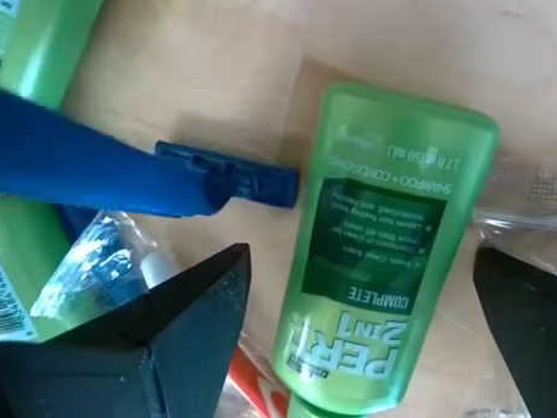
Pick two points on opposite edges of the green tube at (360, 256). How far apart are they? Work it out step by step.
Physical span: about 3.5 cm
Edge pixels: (296, 243), (446, 275)
Span in pixels = sqrt((446 - 296)^2 + (275 - 243)^2) = 153 px
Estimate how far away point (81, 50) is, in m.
0.10
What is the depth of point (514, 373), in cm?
8.8
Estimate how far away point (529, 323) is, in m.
0.08
